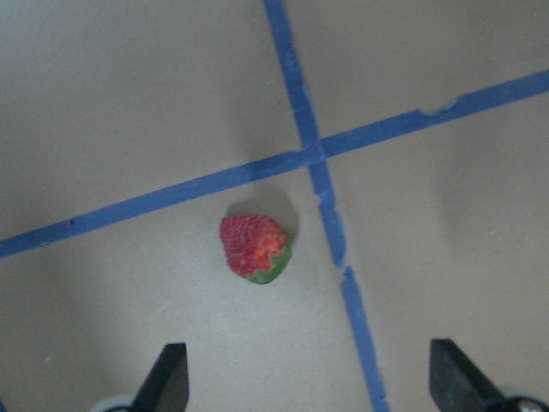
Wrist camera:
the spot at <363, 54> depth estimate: 18.6 cm
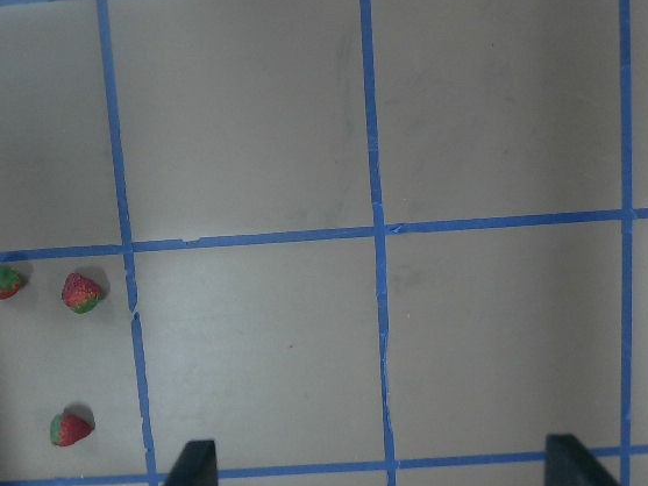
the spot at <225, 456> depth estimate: 54.4 cm
